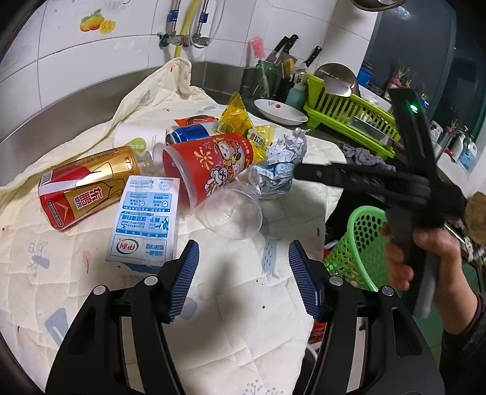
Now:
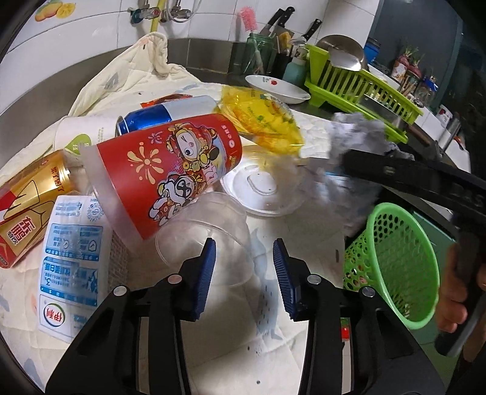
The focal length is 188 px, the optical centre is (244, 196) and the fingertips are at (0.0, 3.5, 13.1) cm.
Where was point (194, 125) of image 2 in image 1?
[226, 139]
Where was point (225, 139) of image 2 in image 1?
[244, 148]
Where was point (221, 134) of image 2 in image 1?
[242, 145]
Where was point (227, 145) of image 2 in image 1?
[245, 152]
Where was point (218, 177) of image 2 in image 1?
[239, 171]
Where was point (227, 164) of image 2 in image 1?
[245, 164]
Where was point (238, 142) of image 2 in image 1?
[251, 151]
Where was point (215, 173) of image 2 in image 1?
[238, 168]
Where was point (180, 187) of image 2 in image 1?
[220, 173]
